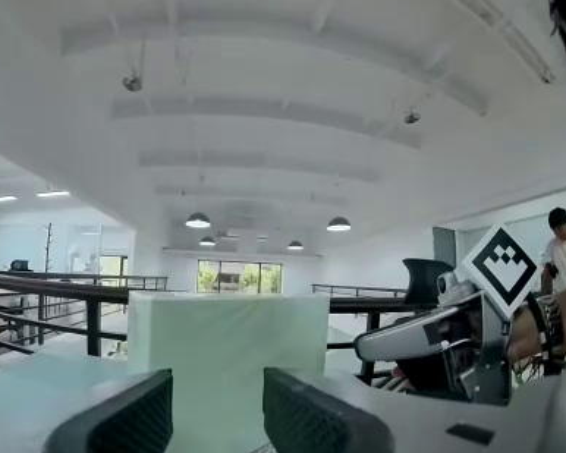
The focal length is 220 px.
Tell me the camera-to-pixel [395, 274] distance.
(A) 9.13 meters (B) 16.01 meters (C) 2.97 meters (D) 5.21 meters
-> (D) 5.21 meters
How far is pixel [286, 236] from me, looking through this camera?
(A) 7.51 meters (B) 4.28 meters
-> (A) 7.51 meters
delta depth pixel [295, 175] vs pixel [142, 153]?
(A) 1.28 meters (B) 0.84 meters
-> (A) 1.28 meters
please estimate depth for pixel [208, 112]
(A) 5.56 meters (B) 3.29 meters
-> (B) 3.29 meters
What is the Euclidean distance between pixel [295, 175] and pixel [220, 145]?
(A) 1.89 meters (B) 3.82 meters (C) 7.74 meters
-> (A) 1.89 meters
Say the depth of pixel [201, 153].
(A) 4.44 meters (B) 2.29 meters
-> (A) 4.44 meters
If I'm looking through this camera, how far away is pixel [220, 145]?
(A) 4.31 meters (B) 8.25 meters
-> (A) 4.31 meters
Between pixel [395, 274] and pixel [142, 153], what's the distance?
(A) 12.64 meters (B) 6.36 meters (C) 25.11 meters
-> (B) 6.36 meters
